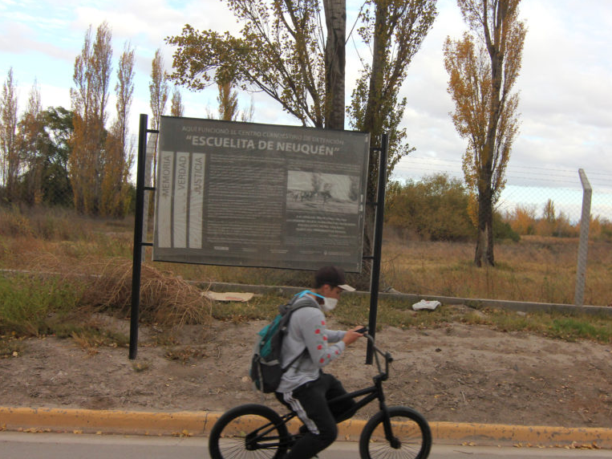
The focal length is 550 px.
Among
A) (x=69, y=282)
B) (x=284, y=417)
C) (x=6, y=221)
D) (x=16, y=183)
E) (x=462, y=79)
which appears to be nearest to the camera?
(x=284, y=417)

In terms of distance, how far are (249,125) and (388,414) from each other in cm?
357

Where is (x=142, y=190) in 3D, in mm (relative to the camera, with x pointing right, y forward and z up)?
(-1740, 6000, 415)

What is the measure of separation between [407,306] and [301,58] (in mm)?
4697

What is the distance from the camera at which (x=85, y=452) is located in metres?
4.29

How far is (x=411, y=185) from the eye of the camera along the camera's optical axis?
35.9 meters

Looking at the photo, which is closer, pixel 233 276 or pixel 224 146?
pixel 224 146

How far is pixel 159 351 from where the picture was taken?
20.2ft

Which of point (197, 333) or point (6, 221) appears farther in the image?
point (6, 221)

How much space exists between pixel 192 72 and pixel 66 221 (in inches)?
309

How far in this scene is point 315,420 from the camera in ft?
11.3

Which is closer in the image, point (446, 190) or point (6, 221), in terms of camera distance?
point (6, 221)

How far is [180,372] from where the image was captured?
224 inches

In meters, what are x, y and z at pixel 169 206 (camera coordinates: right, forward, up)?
(-1.47, 6.05, 0.25)

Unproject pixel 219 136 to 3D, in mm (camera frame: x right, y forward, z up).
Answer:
(-939, 6082, 1018)

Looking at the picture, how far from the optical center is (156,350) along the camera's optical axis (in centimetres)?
620

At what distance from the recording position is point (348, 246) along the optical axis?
20.4ft

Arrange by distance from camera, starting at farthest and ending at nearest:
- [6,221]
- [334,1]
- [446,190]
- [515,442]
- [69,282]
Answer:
[446,190]
[6,221]
[334,1]
[69,282]
[515,442]

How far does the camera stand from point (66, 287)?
7.24 meters

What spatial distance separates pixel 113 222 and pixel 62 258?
39.6 feet

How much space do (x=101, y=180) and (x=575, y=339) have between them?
2855 centimetres

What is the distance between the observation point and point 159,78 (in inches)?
1436

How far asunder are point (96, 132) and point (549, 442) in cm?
3180
